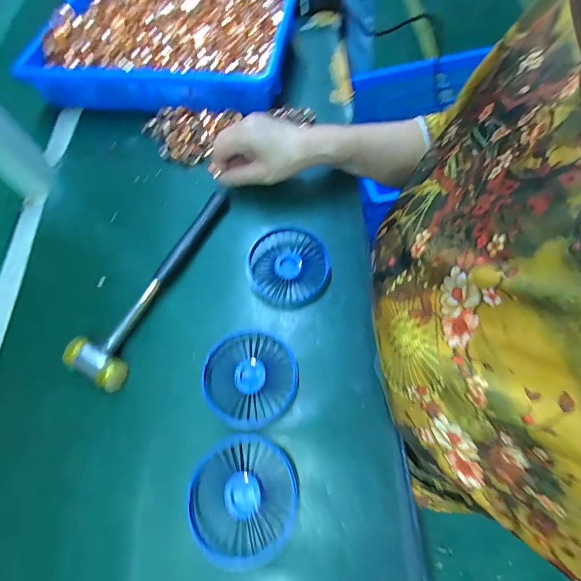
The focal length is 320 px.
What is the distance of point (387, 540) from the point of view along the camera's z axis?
0.847ft

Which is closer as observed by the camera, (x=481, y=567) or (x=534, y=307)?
(x=534, y=307)

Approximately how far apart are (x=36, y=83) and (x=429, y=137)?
0.512m

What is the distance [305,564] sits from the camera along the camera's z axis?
252mm

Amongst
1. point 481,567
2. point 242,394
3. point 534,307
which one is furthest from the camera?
point 481,567

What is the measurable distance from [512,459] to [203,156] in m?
0.438

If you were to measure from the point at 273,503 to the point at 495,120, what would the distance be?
32.7cm

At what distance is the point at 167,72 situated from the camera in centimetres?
42.2

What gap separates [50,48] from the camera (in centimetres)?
44.8

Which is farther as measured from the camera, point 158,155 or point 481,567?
point 481,567

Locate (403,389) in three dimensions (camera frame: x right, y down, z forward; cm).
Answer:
(8.5, 7.4, 24.3)

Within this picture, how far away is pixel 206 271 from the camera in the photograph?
375mm

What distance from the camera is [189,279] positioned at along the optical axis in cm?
36.5

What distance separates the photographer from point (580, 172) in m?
0.155

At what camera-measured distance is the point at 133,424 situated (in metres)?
0.307

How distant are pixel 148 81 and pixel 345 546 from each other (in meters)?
0.544

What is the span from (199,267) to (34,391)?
0.666ft

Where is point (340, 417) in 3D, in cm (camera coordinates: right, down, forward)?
(4.6, 11.5, 29.3)

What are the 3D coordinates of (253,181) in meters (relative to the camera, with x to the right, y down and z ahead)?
(-0.042, -0.124, 0.367)

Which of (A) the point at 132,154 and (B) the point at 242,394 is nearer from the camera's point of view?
(B) the point at 242,394

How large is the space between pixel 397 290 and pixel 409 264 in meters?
0.024

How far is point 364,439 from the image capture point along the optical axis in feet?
0.928

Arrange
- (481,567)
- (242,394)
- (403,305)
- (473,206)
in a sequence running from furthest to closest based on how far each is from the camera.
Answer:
1. (481,567)
2. (242,394)
3. (403,305)
4. (473,206)
